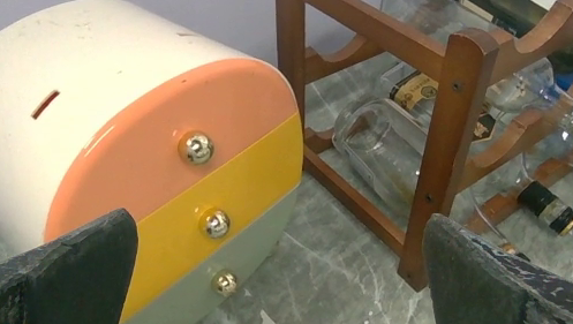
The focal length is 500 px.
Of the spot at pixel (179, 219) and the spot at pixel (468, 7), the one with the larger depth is the spot at pixel (468, 7).
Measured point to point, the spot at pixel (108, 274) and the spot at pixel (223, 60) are 8.9 inches apart.
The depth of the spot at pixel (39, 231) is 11.4 inches.
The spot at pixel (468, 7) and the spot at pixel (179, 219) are 16.4 inches apart.
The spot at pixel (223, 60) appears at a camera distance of 13.1 inches.
